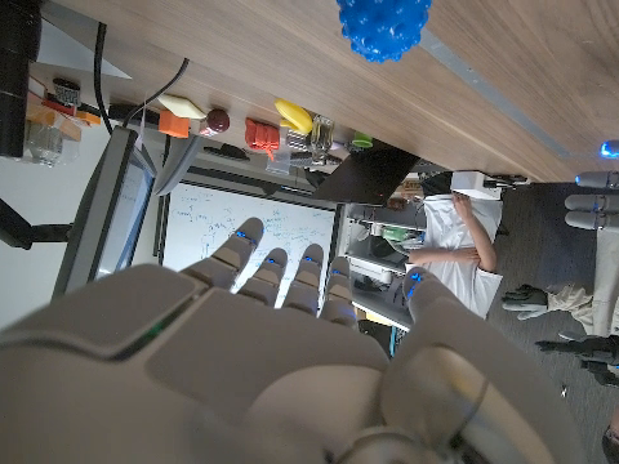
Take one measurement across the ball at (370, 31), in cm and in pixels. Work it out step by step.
Physical size ~ 5.1 cm
Edge pixels: (342, 31), (421, 31)
Size in pixels = 421 - 342 = 79 px
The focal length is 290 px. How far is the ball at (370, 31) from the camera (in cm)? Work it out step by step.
Depth = focal length * physical size / size in pixels = 290 * 5.1 / 79 = 18.7 cm
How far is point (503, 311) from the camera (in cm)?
186.5
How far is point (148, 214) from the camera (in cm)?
160.2
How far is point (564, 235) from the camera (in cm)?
168.1
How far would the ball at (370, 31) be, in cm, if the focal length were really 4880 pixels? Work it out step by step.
Depth = focal length * physical size / size in pixels = 4880 * 5.1 / 79 = 315.0 cm
